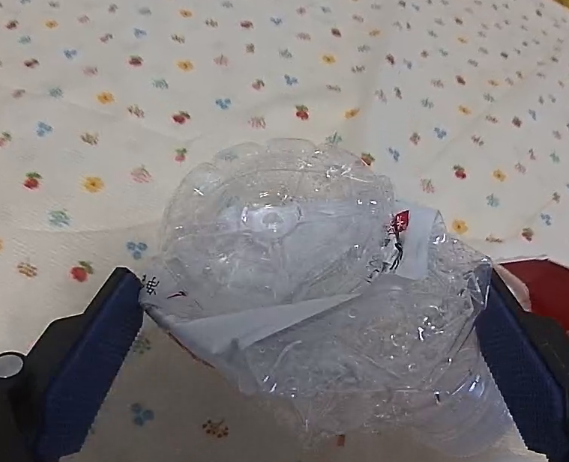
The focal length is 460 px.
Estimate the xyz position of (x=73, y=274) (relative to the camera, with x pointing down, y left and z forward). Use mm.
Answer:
(17, 72, 146)

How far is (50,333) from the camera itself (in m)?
0.086

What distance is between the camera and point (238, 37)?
0.781 ft

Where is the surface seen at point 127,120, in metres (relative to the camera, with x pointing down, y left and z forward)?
(-0.046, 0.069, 0.188)

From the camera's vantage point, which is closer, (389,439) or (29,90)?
(389,439)

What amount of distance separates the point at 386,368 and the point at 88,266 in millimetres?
104

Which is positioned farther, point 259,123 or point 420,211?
point 259,123

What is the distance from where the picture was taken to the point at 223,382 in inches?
5.45

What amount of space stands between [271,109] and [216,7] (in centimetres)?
9.4

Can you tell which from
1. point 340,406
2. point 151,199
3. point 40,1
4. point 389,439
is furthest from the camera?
point 40,1

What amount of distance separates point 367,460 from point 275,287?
0.232 ft

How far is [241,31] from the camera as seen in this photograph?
0.242 meters

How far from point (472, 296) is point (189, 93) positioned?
6.17 inches

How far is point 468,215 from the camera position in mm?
196

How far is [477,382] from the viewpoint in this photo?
0.358ft

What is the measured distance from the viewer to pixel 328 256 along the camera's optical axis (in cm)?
10.9

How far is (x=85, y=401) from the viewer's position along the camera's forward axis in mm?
83

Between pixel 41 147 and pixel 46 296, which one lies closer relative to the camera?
pixel 46 296

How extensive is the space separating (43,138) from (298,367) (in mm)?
143

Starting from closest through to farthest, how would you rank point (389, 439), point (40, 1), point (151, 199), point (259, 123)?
point (389, 439) < point (151, 199) < point (259, 123) < point (40, 1)

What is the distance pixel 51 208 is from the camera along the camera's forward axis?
0.517ft

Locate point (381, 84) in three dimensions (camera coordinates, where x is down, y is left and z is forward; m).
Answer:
(-0.079, -0.052, 0.236)

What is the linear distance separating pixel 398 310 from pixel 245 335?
0.115 ft
